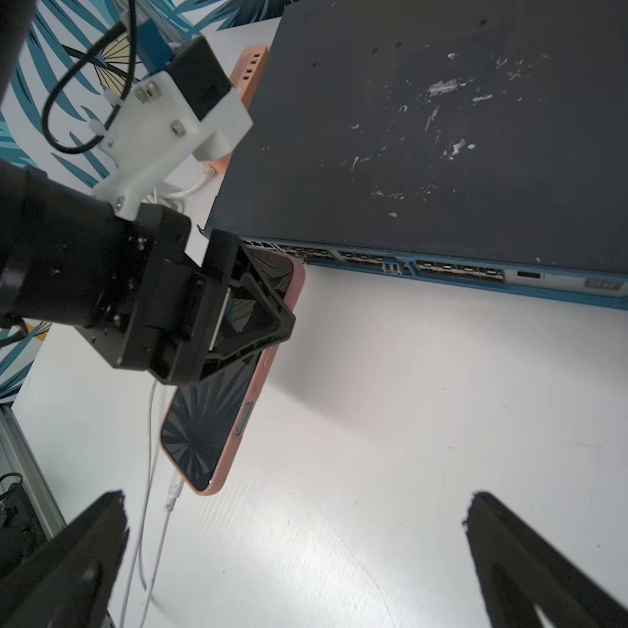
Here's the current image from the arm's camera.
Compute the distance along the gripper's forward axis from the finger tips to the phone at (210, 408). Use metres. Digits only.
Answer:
0.113
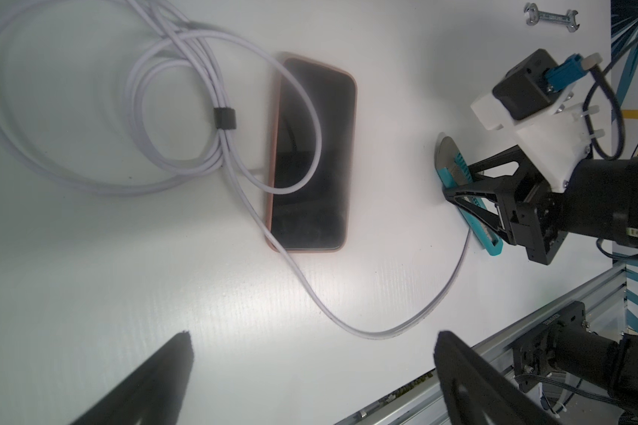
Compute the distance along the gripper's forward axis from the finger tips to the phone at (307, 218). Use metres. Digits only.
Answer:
0.119
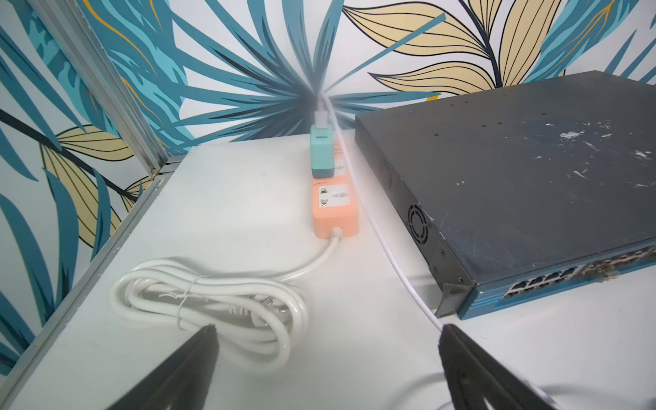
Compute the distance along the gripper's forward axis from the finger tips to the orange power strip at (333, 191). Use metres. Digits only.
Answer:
0.173
